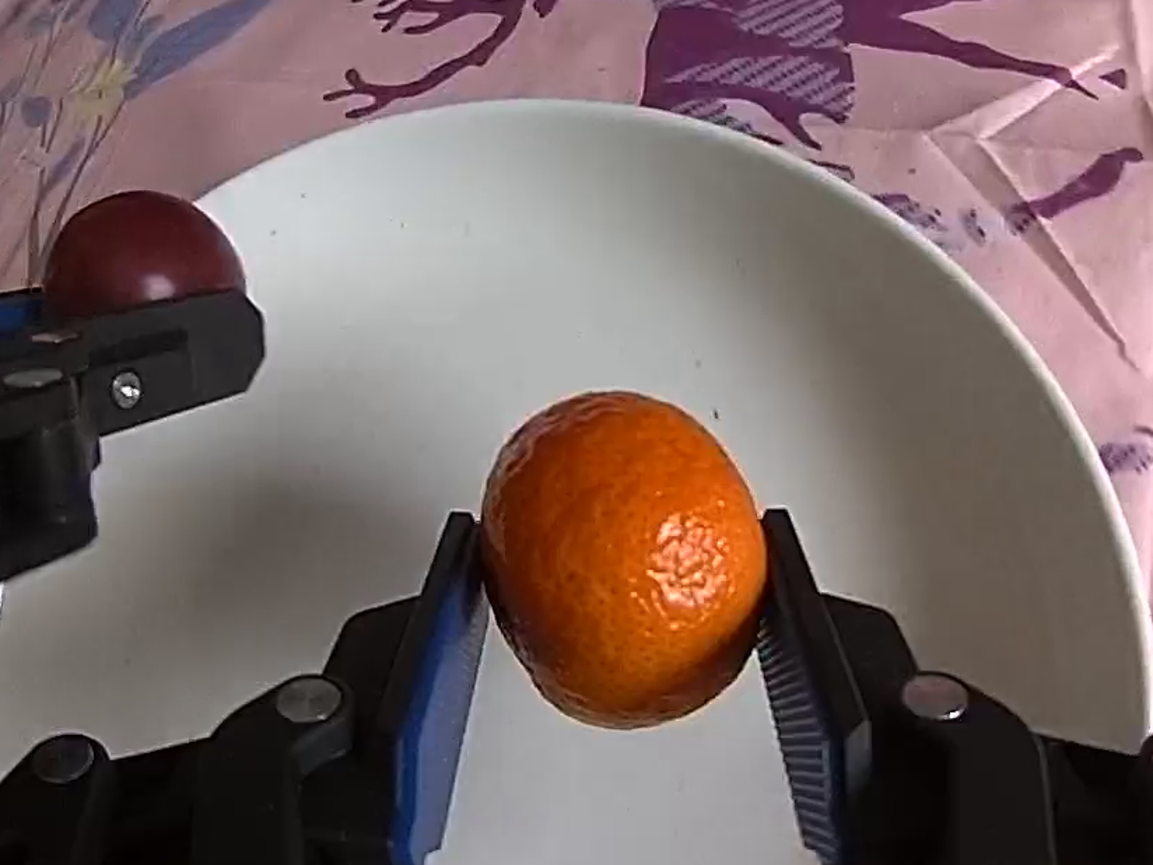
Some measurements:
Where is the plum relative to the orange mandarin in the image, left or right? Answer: Left
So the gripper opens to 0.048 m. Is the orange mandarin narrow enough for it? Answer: Yes
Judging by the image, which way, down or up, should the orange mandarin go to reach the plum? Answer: Up
